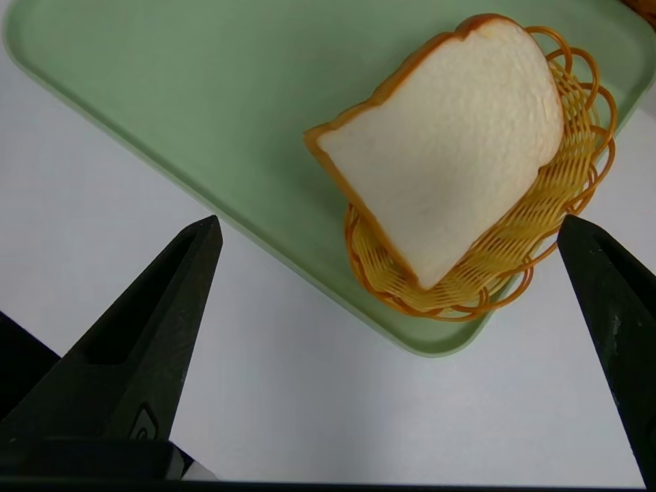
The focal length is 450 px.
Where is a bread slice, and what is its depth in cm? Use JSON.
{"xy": [432, 152], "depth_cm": 22.8}
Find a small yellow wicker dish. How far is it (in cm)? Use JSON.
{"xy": [460, 299], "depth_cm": 24.7}
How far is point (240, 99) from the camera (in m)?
0.301
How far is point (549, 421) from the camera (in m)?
0.285
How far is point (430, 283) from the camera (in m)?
0.248
